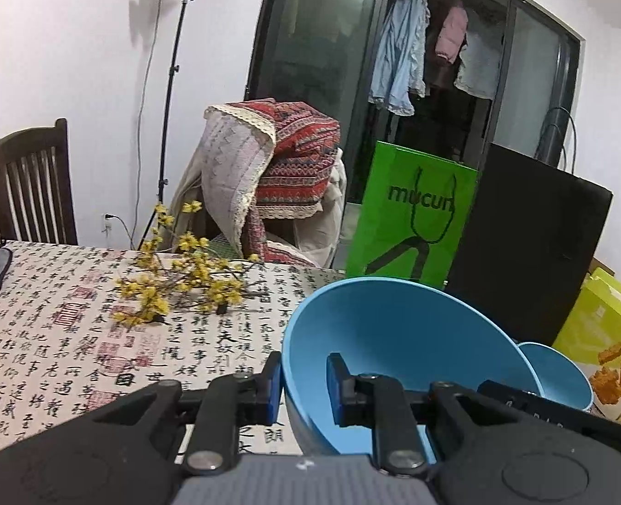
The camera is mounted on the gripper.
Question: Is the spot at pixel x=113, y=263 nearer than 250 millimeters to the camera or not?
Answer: No

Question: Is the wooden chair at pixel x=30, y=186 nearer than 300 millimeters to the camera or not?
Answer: No

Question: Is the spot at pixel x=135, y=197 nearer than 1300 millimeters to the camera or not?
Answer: No

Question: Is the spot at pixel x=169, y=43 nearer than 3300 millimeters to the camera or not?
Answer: Yes

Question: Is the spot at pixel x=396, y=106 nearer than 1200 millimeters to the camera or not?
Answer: No

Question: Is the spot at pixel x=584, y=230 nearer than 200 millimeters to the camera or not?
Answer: No

